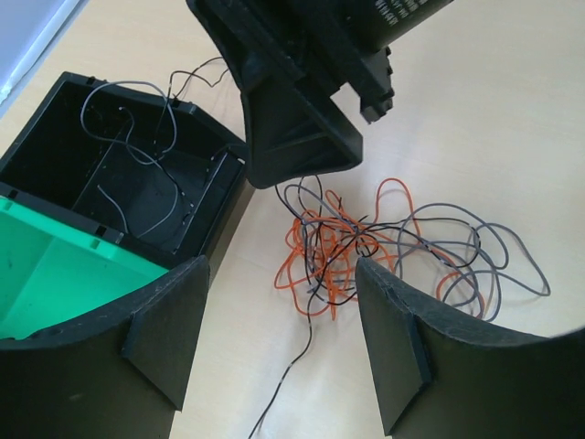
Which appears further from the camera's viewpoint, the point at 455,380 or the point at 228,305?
the point at 228,305

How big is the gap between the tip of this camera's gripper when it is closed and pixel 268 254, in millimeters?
157

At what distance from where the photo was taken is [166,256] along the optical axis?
0.26 meters

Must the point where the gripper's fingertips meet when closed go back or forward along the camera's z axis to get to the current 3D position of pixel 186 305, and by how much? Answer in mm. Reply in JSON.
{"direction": "back", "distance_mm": 28}

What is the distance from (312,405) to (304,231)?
0.13 metres

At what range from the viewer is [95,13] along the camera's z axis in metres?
0.45

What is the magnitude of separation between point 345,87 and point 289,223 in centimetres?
14.9

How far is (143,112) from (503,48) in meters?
0.34

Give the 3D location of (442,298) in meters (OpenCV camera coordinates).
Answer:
(0.113, 0.056, 0.271)

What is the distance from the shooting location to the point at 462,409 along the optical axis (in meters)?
0.06

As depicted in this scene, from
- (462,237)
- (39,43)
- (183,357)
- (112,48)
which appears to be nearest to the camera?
(183,357)

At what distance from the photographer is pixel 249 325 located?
0.944 ft

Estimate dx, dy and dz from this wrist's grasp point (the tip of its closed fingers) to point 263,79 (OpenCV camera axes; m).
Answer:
(-0.007, -0.078, 0.002)

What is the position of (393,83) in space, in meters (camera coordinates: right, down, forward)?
(0.095, -0.136, 0.342)

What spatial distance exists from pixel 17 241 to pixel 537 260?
0.43 meters

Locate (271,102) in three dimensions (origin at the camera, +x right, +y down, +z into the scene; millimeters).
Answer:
(-11, -56, 166)

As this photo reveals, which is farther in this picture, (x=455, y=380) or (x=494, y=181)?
(x=494, y=181)

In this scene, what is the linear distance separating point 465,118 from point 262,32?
254 millimetres

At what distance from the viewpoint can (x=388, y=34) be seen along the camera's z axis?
0.14 m

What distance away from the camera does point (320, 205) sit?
12.29 inches

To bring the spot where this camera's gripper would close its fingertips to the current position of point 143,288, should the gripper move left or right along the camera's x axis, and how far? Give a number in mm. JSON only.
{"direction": "left", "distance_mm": 39}

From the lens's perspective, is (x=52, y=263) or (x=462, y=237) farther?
(x=52, y=263)

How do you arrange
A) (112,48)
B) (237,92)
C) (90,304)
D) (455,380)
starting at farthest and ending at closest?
1. (112,48)
2. (237,92)
3. (90,304)
4. (455,380)

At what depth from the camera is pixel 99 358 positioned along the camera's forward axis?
6.8 cm

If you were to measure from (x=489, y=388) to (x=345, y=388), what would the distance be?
22.9 centimetres

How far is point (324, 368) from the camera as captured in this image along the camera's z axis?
268 mm

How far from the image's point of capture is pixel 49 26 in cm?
45.9
